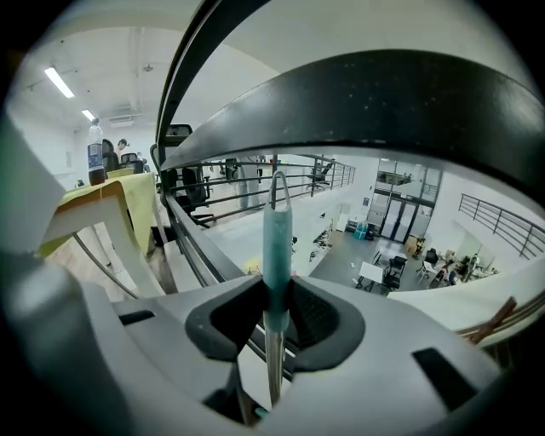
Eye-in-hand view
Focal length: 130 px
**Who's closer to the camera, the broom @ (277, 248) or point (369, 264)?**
The broom @ (277, 248), by the look of it.

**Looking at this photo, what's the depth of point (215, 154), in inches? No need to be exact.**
It's about 3 in away.

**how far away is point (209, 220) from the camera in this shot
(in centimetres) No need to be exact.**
About 137 cm.

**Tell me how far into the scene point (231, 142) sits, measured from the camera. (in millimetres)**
About 62 mm.

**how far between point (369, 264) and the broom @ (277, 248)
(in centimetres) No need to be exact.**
Close to 473 cm.

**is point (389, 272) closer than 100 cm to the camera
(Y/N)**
N.

